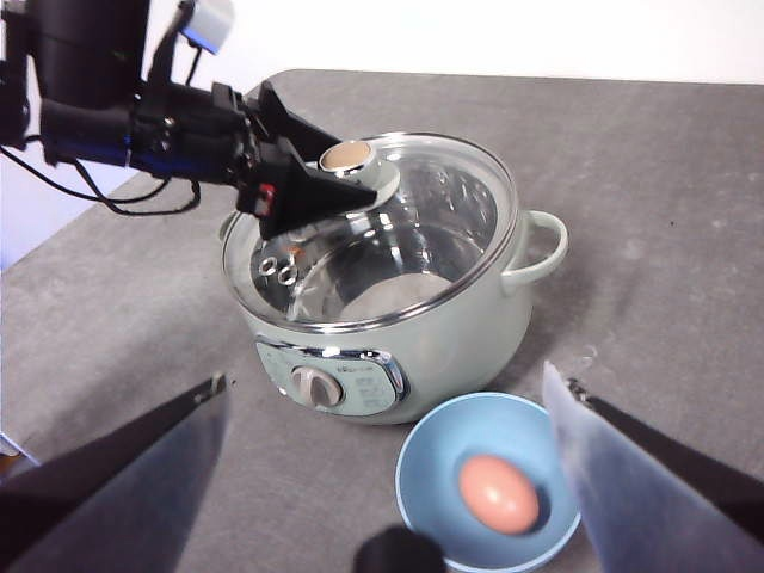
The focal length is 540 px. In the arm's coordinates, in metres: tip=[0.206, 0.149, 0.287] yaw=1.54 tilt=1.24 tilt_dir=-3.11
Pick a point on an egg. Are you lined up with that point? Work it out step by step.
Egg: at (498, 494)
Where the gripper would land if lowered vertically: (435, 541)
Gap right in the picture ≈ 0.028 m
Gap up in the picture ≈ 0.092 m
Picture right, in the arm's axes = (cos(yaw), sin(yaw)) = (cos(1.54), sin(1.54)) = (0.031, 1.000)
Picture up, in the arm's axes = (-sin(yaw), cos(yaw)) = (-1.000, 0.031)
Move = gap right × picture right + gap up × picture up = 0.028 × (0.031, 1.000) + 0.092 × (-1.000, 0.031) = (-0.091, 0.031) m
New position = tip + move = (0.206, 0.149) + (-0.091, 0.031) = (0.115, 0.180) m
Distance to move = √((-0.091)² + 0.031²) = 0.096 m
Lined up (within 0.02 m)? 0.096 ≥ 0.02, so no
